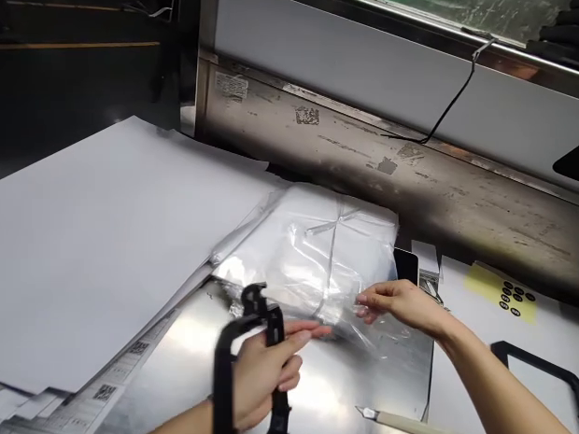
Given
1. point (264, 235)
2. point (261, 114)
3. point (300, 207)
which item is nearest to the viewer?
point (264, 235)

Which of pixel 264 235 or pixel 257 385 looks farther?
pixel 264 235

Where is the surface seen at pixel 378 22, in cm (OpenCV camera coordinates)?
(7.8, -22.9, 23.9)

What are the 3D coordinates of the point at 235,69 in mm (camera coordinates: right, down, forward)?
(-97, -349, 507)

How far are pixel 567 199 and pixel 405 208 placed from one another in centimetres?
25.3

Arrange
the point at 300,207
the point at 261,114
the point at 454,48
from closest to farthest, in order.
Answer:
the point at 454,48
the point at 300,207
the point at 261,114

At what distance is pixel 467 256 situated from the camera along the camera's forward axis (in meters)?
0.590

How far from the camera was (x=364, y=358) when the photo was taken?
434 mm

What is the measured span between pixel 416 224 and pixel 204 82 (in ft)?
1.851

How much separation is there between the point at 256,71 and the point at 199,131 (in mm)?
244

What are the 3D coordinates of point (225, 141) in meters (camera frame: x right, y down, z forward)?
(-0.145, -0.229, 0.664)

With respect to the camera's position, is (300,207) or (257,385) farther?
(300,207)

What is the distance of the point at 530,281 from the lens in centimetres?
57.3

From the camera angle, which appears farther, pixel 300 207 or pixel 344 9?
pixel 300 207

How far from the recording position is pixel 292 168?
631mm

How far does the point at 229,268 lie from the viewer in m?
0.402

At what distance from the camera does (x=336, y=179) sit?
601 mm

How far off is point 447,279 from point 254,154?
1.686ft

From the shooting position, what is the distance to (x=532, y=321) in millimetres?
511

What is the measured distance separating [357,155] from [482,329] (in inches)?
17.23

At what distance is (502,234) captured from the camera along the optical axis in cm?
52.6

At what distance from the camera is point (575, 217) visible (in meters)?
0.454

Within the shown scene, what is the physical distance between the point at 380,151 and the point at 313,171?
158 mm
